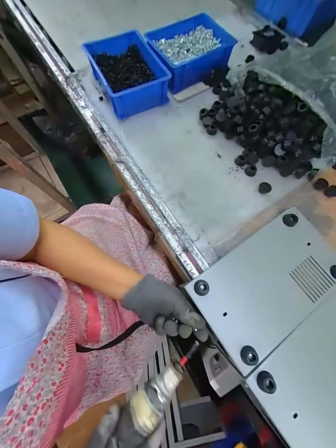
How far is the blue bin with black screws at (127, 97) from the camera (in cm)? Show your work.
Endpoints: (114, 35), (145, 110)
True size ≈ 20.4 cm
Apparent size = √((145 − 114)² + (110 − 35)²) = 81 px
Focal length ≈ 180 px
Depth = focal length × true size ÷ apparent size = 180 × 20.4 ÷ 81 = 45.3 cm
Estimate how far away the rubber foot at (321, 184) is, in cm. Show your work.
Endpoints: (312, 184), (328, 184)
True size ≈ 3.5 cm
Apparent size = 328 − 312 = 16 px
Depth = focal length × true size ÷ apparent size = 180 × 3.5 ÷ 16 = 39.4 cm
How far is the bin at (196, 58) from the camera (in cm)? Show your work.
Endpoints: (163, 64), (229, 33)
True size ≈ 19.8 cm
Apparent size = √((229 − 163)² + (64 − 33)²) = 73 px
Depth = focal length × true size ÷ apparent size = 180 × 19.8 ÷ 73 = 48.8 cm
